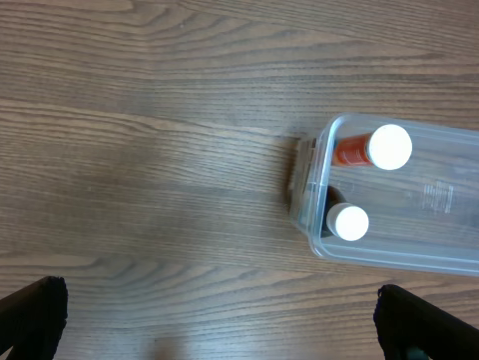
How much approach distance remains between the fingertips and the container at pixel (450, 206)? Still 284 mm.
right of the claw: the container at pixel (450, 206)? Answer yes or no. Yes
